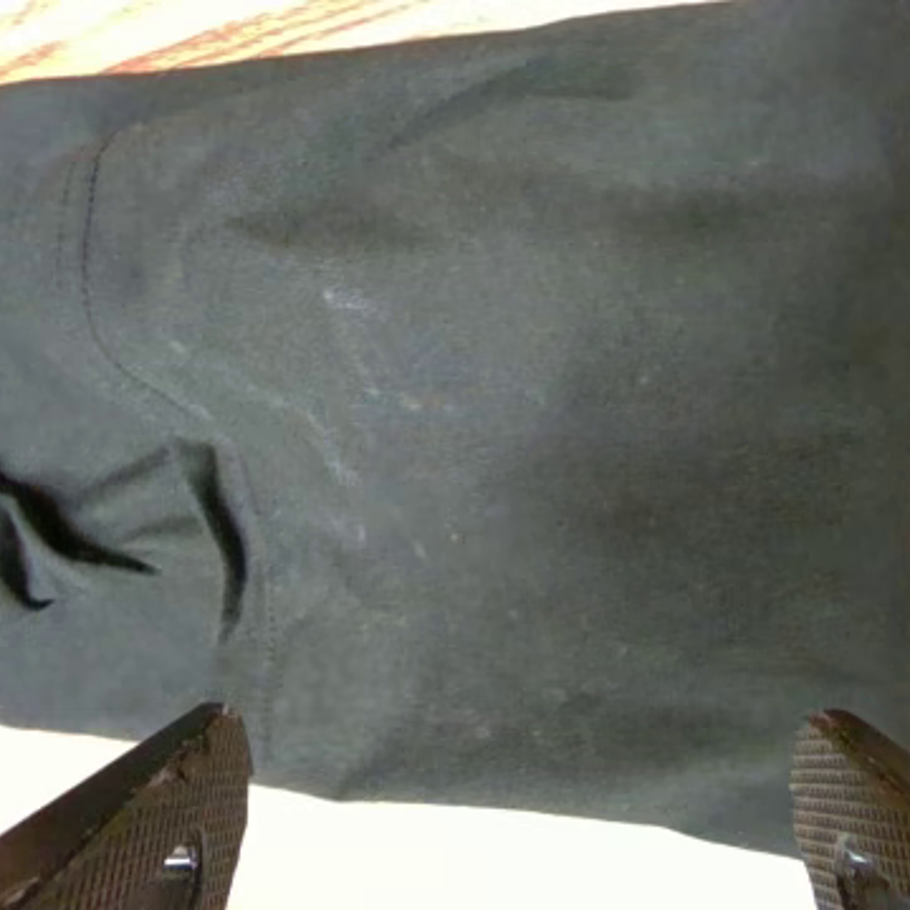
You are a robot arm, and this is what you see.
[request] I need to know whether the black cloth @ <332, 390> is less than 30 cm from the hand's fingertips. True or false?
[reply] True
